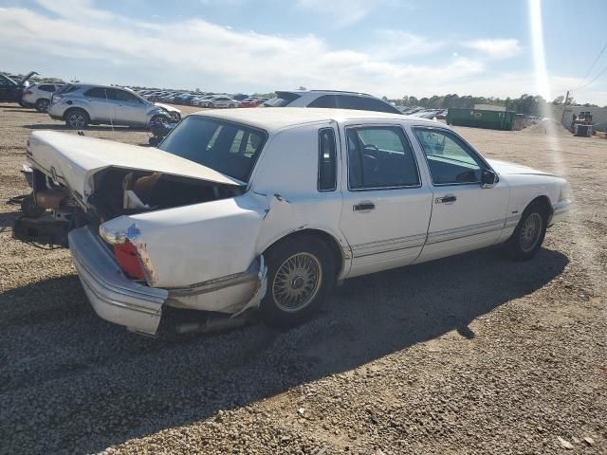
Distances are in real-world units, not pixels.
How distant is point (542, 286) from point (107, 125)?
16664mm

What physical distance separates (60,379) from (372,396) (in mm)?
1933

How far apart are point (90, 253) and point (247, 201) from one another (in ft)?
3.81

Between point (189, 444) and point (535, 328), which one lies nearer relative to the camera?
point (189, 444)

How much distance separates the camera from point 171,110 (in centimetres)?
1745

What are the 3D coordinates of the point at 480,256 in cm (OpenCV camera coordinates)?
(216, 35, 561)

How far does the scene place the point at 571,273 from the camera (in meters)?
5.21

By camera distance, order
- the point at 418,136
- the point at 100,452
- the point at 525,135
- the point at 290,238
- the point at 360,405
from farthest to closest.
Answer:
the point at 525,135, the point at 418,136, the point at 290,238, the point at 360,405, the point at 100,452

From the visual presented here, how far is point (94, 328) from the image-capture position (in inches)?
133

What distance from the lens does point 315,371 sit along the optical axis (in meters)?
3.15

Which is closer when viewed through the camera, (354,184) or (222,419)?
(222,419)

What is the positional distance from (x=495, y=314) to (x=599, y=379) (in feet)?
3.30

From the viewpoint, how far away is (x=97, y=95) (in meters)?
16.2

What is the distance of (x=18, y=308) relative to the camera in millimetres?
3559

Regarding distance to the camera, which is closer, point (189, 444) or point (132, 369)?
point (189, 444)

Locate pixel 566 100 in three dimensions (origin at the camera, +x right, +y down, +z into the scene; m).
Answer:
(37.85, -18.21, 66.19)

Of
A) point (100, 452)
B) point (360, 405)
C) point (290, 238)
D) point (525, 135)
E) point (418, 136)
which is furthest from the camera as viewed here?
point (525, 135)

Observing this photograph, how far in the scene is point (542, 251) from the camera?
19.4 ft

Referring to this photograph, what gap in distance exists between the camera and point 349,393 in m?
2.94

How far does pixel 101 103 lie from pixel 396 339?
15.7 metres

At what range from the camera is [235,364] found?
10.3 ft

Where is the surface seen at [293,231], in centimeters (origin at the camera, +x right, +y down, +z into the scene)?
(-7, 3, 336)

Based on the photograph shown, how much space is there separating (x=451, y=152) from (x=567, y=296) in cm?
186
